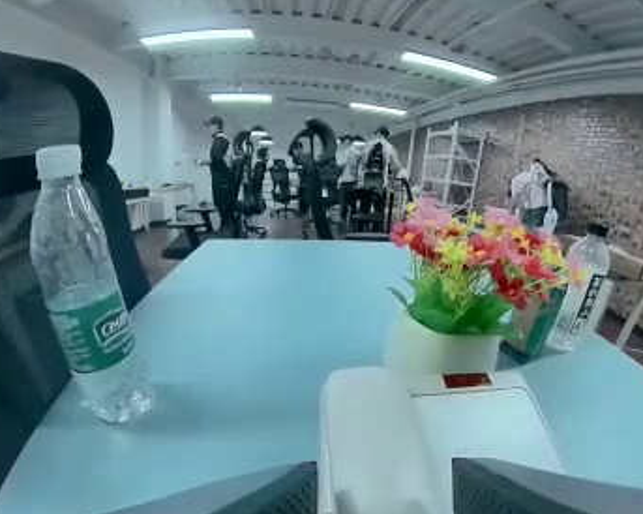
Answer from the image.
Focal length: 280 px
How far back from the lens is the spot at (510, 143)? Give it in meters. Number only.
3.589
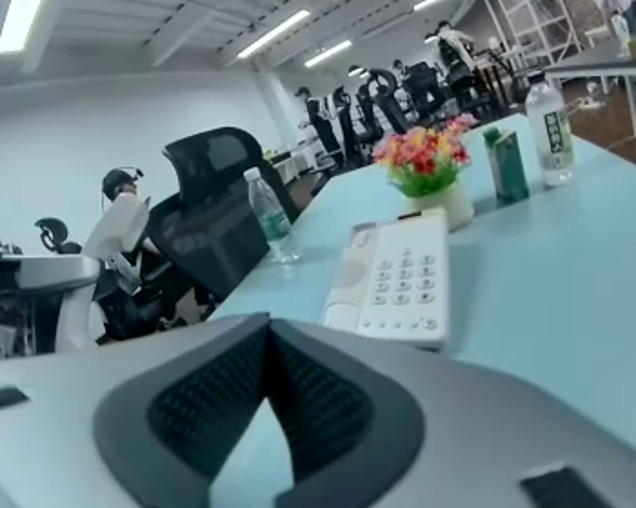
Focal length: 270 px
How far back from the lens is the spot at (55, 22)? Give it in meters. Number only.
0.998
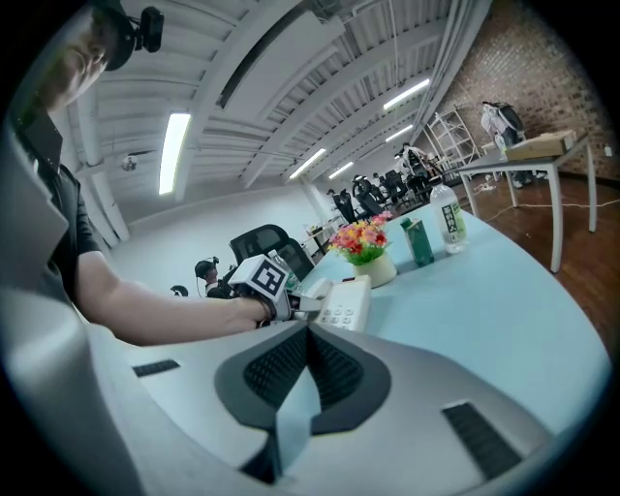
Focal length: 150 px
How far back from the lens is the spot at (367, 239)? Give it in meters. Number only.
0.305
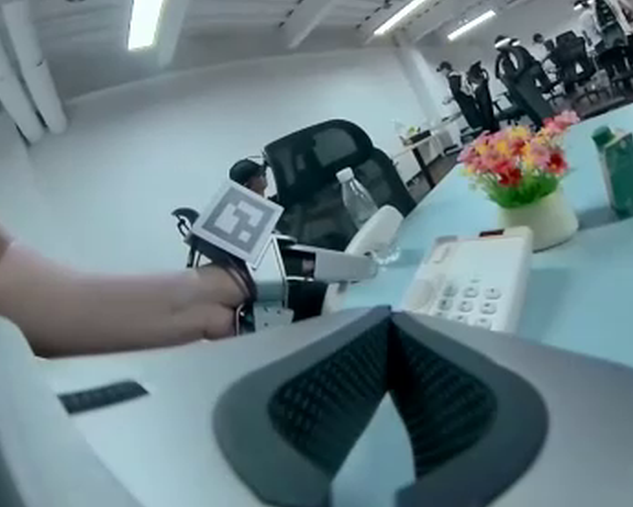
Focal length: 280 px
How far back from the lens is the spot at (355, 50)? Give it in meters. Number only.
3.520
